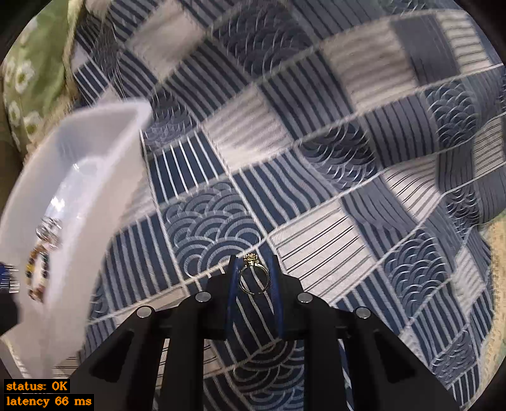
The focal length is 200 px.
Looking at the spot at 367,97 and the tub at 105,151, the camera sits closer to the spot at 367,97.
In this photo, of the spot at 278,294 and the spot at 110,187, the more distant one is the spot at 110,187.
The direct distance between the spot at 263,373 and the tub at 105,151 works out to 30 cm.
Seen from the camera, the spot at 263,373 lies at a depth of 10 cm.
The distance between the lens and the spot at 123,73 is 16 cm.
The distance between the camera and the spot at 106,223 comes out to 13 cm.
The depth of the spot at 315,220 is 16 cm.
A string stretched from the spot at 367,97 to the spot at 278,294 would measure 18 cm.
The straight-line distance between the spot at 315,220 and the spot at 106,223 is 18 cm.
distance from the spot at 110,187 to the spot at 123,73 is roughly 17 cm
